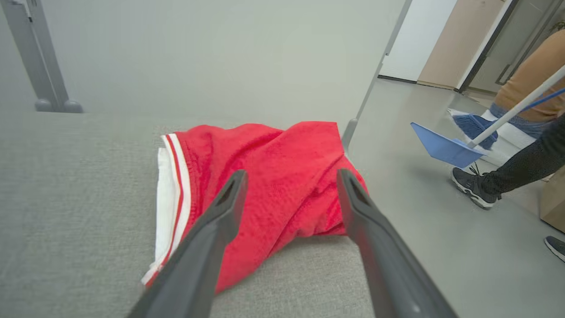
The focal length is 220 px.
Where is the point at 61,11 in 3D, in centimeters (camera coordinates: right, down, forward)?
(-51.9, -34.9, 49.3)

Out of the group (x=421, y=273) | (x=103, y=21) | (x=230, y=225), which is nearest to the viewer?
(x=421, y=273)

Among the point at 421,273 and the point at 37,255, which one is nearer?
the point at 421,273

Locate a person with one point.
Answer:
(526,130)

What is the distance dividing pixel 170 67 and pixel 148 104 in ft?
0.45

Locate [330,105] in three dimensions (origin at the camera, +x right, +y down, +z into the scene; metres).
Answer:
(0.186, -0.207, 0.869)

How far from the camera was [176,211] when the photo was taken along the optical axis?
0.20 meters

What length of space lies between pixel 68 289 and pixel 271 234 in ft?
0.53

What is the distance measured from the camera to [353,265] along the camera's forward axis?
0.780ft

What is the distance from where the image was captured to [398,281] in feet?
0.20

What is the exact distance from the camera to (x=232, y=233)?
0.09 m

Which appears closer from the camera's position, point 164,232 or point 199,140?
point 164,232

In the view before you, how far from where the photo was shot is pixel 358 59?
30.91 inches

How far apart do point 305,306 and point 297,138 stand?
175 mm

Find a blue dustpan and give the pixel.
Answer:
(444, 146)

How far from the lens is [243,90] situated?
738 millimetres

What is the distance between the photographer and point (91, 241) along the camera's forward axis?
19.1cm

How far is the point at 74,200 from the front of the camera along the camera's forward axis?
0.22 metres

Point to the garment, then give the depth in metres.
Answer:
[264, 144], 0.266 metres

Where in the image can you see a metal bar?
[373, 81]

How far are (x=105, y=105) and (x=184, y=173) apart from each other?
0.63 m
